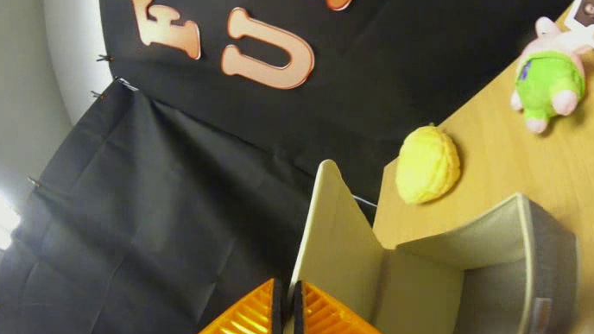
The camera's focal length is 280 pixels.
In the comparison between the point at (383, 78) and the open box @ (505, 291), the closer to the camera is the open box @ (505, 291).
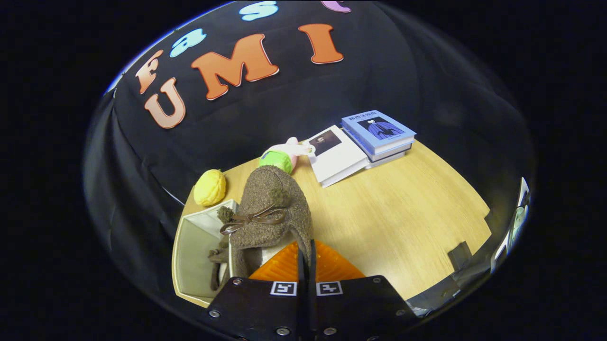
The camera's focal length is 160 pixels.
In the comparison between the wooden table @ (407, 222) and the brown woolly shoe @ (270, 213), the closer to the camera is the brown woolly shoe.
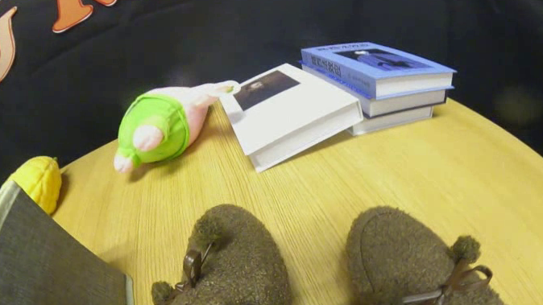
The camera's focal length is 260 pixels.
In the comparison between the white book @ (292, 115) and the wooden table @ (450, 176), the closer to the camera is the wooden table.
